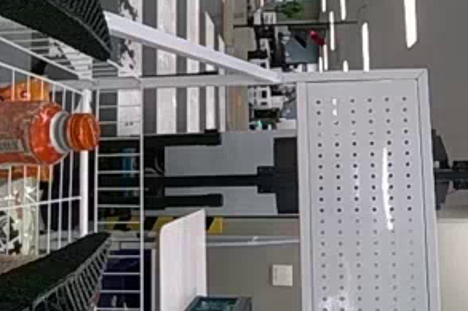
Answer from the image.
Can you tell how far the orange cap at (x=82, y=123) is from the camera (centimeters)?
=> Its depth is about 33.2 cm.
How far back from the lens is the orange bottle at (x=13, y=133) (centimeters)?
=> 31.9 cm from the camera.
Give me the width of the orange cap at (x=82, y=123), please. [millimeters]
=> Best guess: 32 mm.
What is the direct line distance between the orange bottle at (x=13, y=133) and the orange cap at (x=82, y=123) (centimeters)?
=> The distance is about 6.0 cm.
